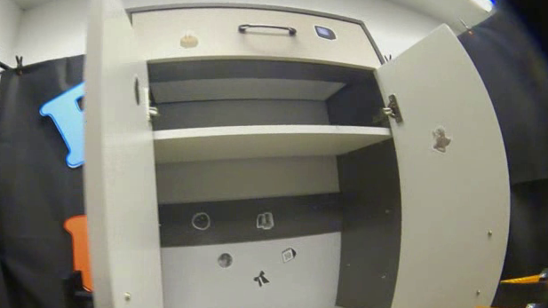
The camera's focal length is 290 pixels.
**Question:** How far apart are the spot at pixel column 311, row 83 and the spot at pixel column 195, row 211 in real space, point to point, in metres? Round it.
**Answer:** roughly 0.41 m

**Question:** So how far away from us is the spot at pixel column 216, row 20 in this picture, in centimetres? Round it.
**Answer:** roughly 41 cm

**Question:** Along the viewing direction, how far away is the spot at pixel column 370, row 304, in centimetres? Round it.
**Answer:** roughly 53 cm

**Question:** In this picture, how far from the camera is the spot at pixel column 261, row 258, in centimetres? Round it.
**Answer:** roughly 61 cm

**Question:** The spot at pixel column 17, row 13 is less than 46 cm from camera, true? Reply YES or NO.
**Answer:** NO

